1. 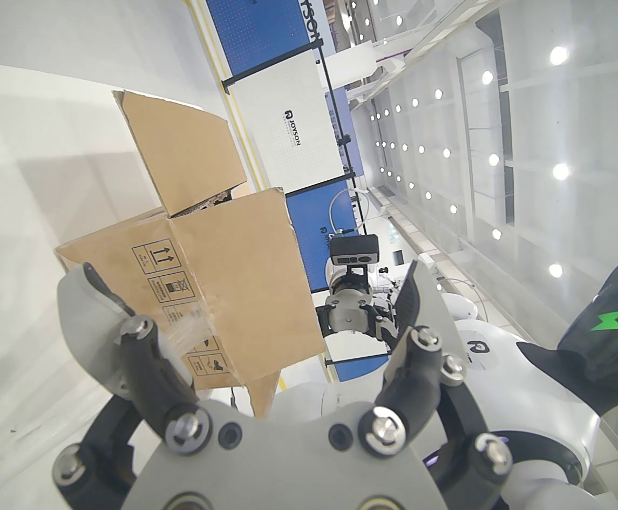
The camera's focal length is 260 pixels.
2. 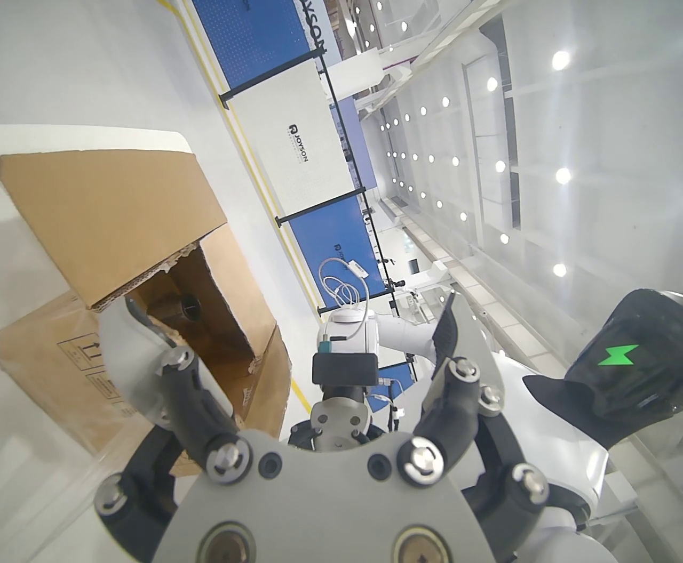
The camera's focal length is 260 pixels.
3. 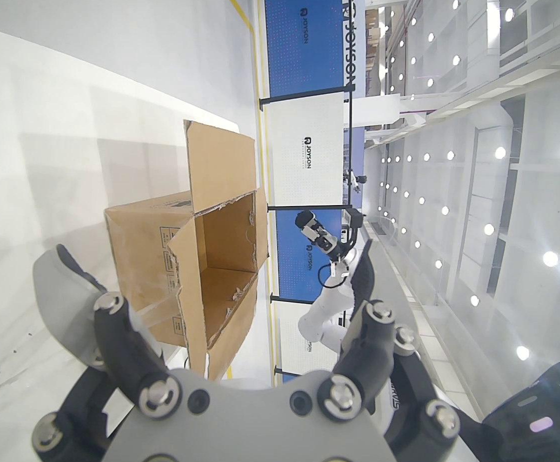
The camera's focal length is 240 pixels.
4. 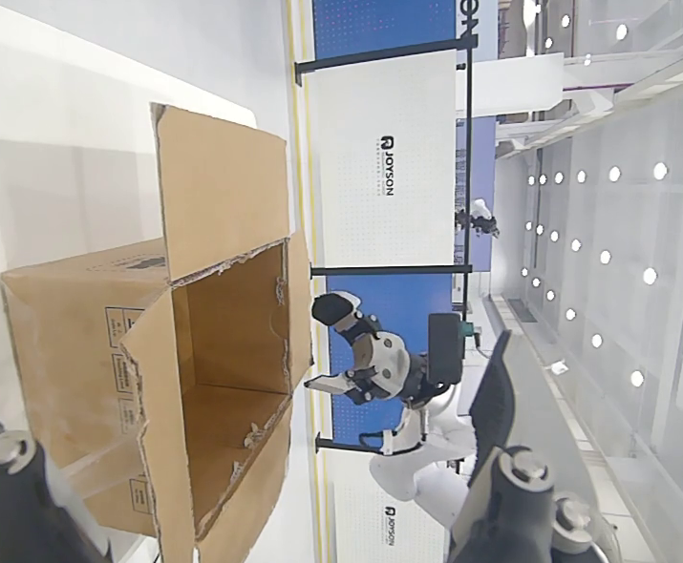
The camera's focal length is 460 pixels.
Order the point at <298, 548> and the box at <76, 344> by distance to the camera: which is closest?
Pretty sure it's the box at <76, 344>.

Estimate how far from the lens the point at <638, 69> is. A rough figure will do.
Roughly 16 feet from the viewpoint.

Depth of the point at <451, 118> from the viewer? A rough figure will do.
I'd estimate 10 feet.

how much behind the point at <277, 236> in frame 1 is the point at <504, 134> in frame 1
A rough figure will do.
15 feet, approximately.

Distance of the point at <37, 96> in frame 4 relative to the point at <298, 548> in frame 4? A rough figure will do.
Close to 12 feet.

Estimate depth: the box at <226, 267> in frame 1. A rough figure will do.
Looks like 1 foot.

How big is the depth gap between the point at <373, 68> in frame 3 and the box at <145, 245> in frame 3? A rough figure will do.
About 19 feet further away.

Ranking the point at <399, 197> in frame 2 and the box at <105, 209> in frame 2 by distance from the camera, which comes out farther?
The point at <399, 197> in frame 2 sits farther back.

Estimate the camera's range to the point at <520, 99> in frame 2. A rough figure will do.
The camera is 13 feet from the point at <520, 99> in frame 2.

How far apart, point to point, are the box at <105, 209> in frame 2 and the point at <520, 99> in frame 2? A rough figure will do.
It comes to 19 feet.

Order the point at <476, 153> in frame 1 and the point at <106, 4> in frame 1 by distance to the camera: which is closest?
The point at <106, 4> in frame 1, by the look of it.

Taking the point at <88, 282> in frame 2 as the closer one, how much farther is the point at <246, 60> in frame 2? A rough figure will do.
About 8 feet further away.

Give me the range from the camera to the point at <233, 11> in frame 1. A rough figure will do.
I'd say 8 feet.

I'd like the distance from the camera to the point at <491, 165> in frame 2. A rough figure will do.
Roughly 16 feet from the viewpoint.

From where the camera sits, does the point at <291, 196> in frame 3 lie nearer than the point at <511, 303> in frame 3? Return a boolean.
true

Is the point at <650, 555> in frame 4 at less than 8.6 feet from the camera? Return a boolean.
false

